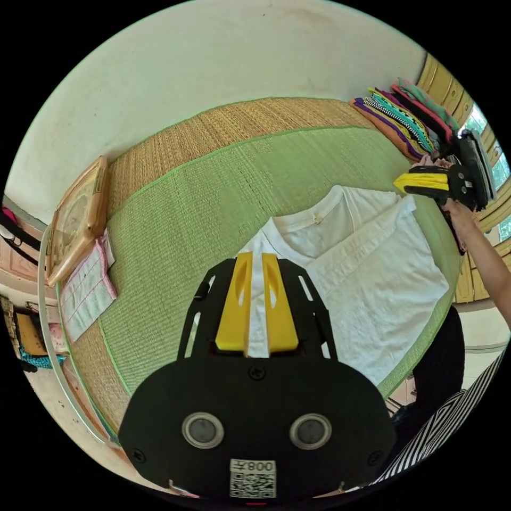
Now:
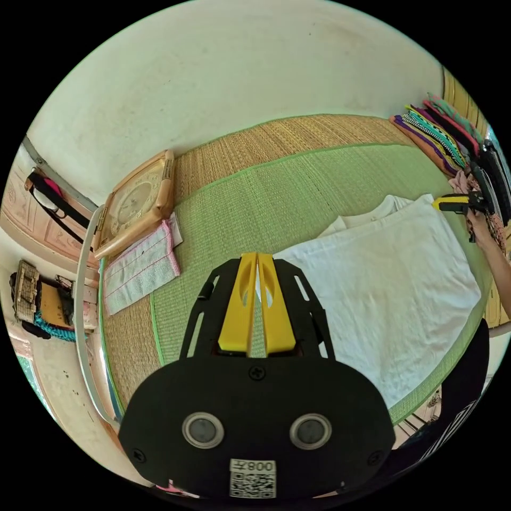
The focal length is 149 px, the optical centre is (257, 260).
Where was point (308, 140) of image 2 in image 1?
[247, 127]
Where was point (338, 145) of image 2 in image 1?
[281, 130]
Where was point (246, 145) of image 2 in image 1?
[179, 139]
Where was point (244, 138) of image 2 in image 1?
[179, 131]
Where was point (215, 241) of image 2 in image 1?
[143, 259]
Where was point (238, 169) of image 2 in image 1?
[167, 170]
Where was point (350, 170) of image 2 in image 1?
[292, 159]
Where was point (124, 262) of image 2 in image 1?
[73, 286]
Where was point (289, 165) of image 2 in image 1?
[220, 160]
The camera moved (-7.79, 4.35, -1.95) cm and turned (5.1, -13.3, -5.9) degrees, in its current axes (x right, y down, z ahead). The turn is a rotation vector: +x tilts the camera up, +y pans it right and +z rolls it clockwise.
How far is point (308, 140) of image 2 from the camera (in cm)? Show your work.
In image 1: (247, 127)
Lens distortion: too large to triangulate
Depth by eye: about 39.2 cm
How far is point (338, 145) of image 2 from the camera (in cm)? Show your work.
In image 1: (281, 130)
Lens distortion: too large to triangulate
Depth by eye: about 36.9 cm
